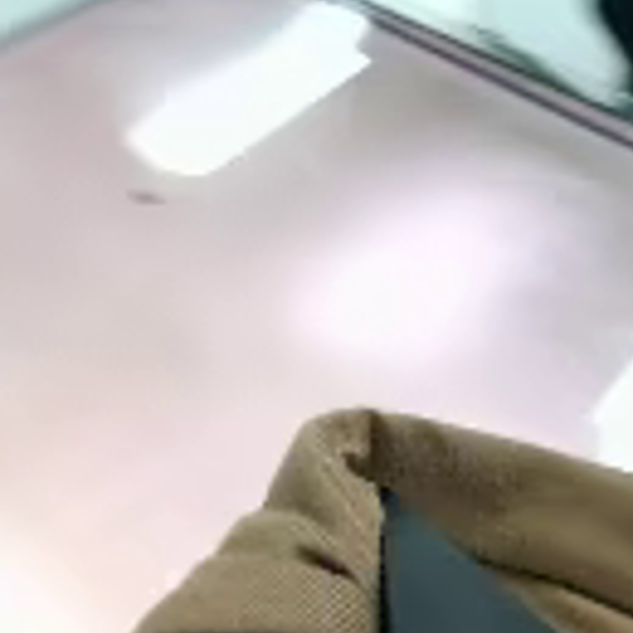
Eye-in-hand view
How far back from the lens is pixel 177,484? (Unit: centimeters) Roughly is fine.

82 cm.

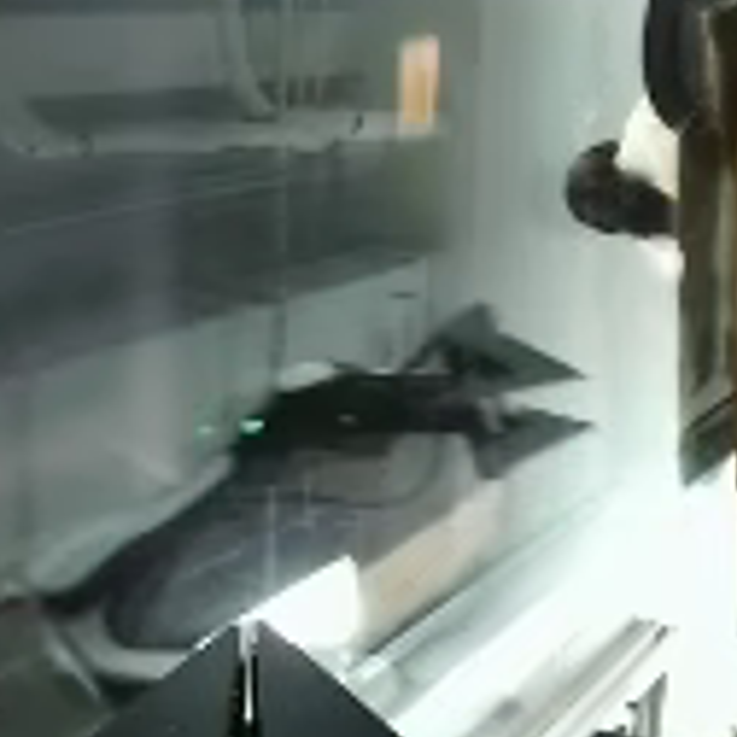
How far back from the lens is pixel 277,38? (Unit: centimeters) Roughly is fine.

47 cm.

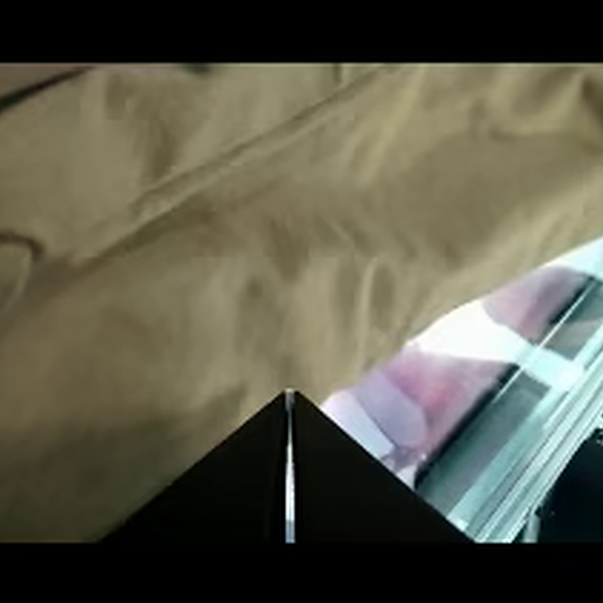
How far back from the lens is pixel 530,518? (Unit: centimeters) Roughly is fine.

57 cm.

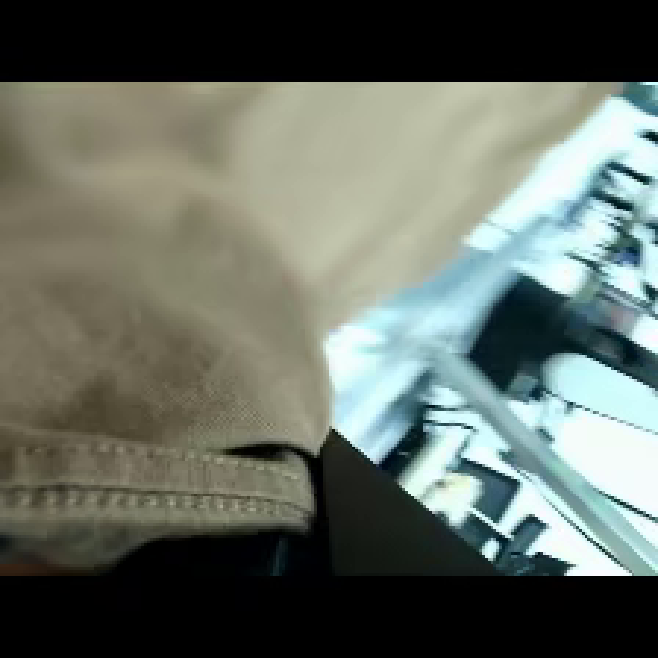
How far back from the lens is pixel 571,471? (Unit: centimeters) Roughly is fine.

51 cm.

